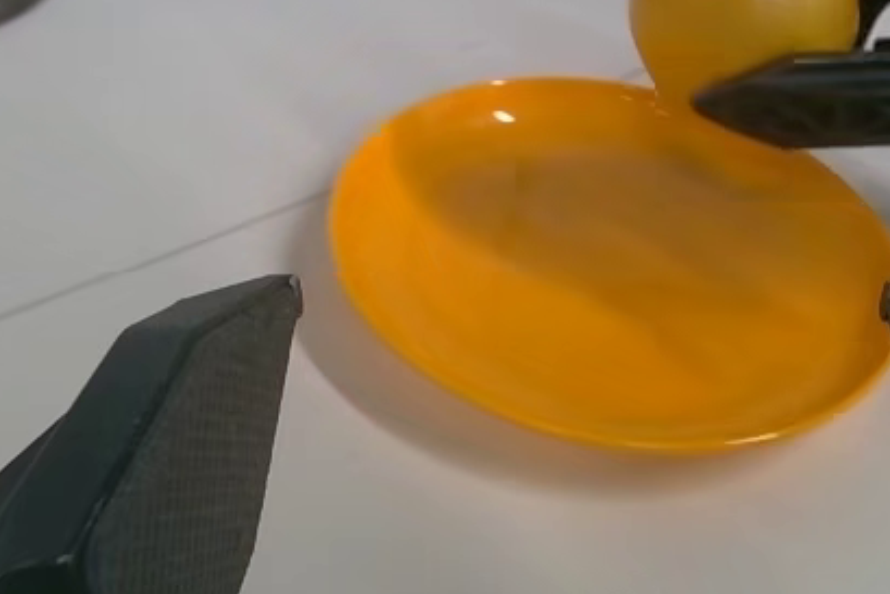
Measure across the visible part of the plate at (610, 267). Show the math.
Real size ≈ 18.4 cm
Opposite edges: (350, 162), (876, 375)
Size in the image = √((876 − 350)² + (375 − 162)²) = 567 px
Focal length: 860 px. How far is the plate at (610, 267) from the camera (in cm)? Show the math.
Depth = focal length × real size ÷ size in the image = 860 × 18.4 ÷ 567 = 27.9 cm
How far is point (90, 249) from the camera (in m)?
0.282
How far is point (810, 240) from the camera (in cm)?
31.7
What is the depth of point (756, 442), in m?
0.226
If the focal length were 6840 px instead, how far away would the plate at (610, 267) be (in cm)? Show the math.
Depth = focal length × real size ÷ size in the image = 6840 × 18.4 ÷ 567 = 222.0 cm
